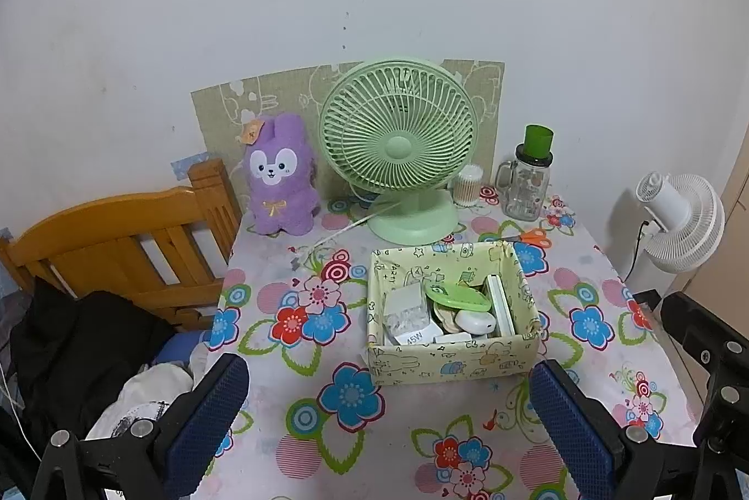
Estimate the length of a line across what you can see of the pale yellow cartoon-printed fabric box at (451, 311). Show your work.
Physical size ≈ 18.0 cm
Edges: (447, 243), (456, 380)
Size in pixels = √((456 - 447)² + (380 - 243)²) = 137 px
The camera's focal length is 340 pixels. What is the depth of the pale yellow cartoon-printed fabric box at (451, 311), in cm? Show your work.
Depth = focal length · physical size / size in pixels = 340 · 18.0 / 137 = 44.7 cm
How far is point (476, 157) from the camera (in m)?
0.70
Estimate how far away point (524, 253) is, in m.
0.58
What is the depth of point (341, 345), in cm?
46.1
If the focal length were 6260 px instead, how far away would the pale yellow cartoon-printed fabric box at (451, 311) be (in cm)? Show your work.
Depth = focal length · physical size / size in pixels = 6260 · 18.0 / 137 = 822.5 cm
